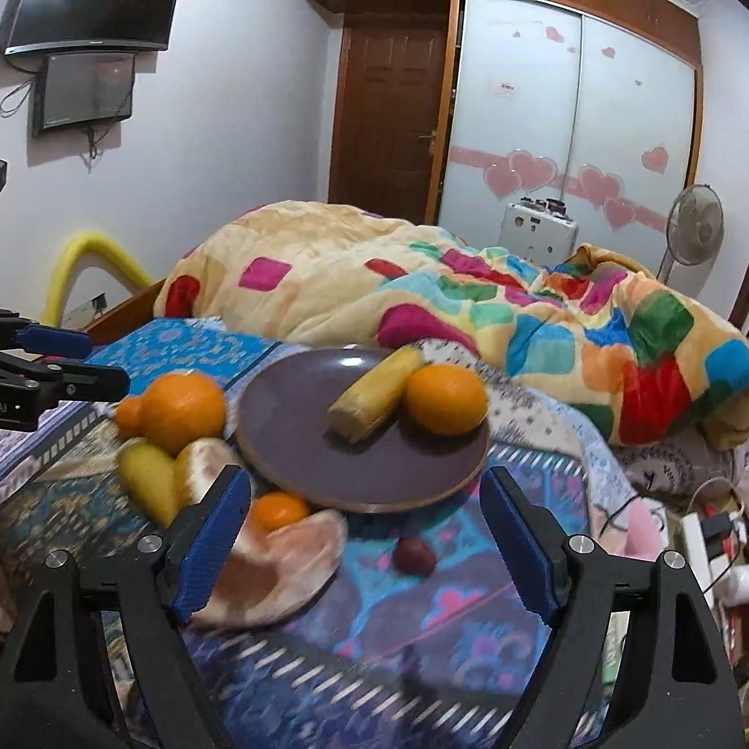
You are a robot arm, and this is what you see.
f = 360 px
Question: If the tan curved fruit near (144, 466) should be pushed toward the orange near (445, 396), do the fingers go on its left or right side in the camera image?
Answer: left

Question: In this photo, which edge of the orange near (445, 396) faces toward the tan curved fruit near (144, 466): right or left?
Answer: left

